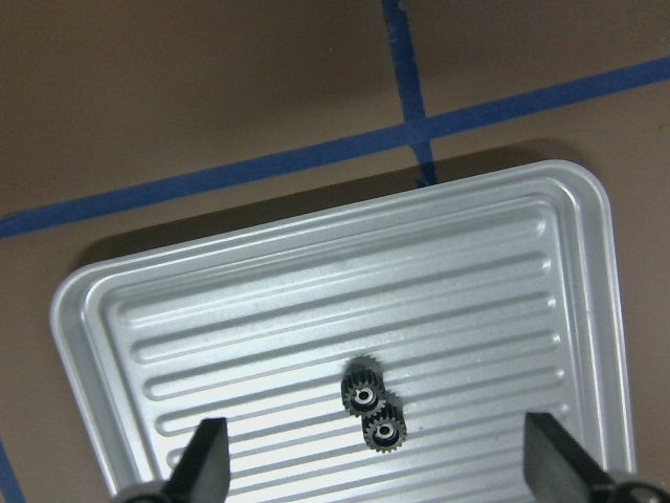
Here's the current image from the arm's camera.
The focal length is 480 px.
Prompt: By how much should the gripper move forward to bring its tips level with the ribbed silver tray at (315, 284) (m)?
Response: 0.077

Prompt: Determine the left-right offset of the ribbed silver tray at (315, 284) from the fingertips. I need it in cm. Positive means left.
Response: +2.3

